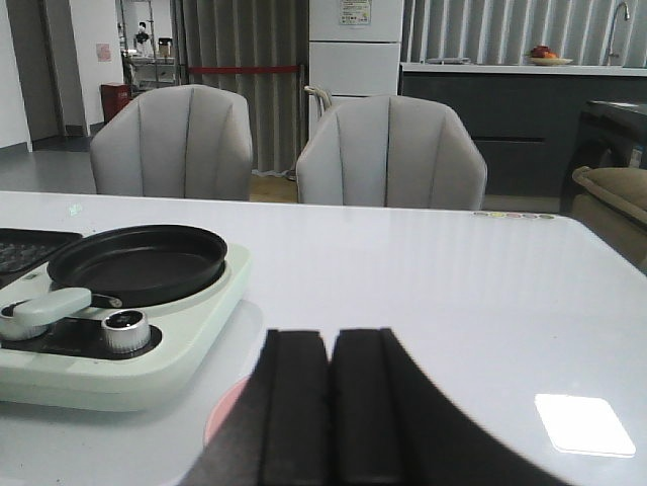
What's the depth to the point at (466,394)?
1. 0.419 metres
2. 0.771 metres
1. 0.419 metres
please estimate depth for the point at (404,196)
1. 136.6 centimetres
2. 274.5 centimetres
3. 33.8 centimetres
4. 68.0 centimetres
1. 136.6 centimetres
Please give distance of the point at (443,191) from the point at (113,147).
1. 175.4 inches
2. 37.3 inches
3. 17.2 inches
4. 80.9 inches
2. 37.3 inches
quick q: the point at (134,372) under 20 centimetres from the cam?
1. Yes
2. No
2. No
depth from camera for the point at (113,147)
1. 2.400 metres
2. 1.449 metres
2. 1.449 metres
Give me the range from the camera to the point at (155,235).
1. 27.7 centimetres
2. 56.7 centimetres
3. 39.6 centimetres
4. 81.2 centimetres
2. 56.7 centimetres
